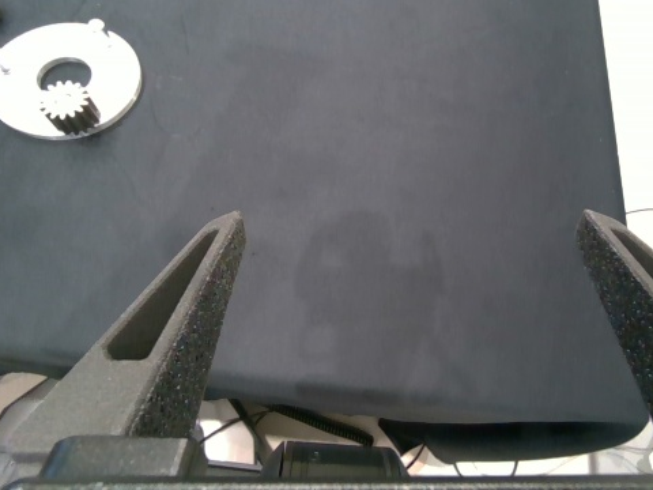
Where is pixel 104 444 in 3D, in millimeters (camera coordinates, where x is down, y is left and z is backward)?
(28, 31, -65)

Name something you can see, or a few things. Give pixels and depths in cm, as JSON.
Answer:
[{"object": "disc", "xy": [11, 110], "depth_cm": 43.9}]

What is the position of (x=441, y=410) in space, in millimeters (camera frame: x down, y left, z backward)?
(141, -99, -368)

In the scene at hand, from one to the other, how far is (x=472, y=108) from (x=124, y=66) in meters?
0.360

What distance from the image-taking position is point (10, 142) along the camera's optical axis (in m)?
0.436

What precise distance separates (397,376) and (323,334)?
7.3 cm

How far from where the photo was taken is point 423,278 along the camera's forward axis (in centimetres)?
39.9

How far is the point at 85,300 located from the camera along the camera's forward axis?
38.6 centimetres

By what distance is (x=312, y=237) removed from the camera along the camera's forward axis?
1.345ft

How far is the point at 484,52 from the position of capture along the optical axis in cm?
49.5

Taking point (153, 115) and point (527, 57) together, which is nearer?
point (153, 115)

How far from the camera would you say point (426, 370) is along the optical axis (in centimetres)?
37.0

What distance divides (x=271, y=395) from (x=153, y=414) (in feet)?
1.027

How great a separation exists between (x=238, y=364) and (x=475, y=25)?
0.459 meters

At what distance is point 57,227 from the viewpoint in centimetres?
40.8

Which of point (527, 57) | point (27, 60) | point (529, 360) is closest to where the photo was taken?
point (529, 360)

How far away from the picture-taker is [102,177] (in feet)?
1.399

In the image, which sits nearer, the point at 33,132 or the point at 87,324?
the point at 87,324
